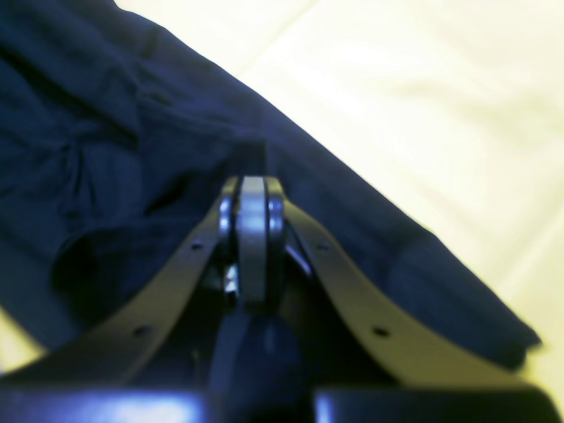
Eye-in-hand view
Query: Given pixel (185, 176) and pixel (476, 28), return the one closer to the camera.
Result: pixel (185, 176)
Query: Find the distance between pixel (532, 343) and the camera. Answer in cm.
Result: 24.6cm
Query: depth from camera for pixel (322, 270)
Answer in cm.
Result: 7.6cm
Query: From this vantage point, how far off is pixel (497, 190)? Answer in cm.
Result: 26.4cm
Query: Checking: how far is pixel (464, 130) from my camera right now? Answer in cm.
Result: 27.1cm
Query: How much distance separates the camera from pixel (125, 123)? Answer in cm.
Result: 24.4cm
Query: Using depth, how far is pixel (322, 270) from pixel (497, 190)? Answer in cm.
Result: 24.8cm
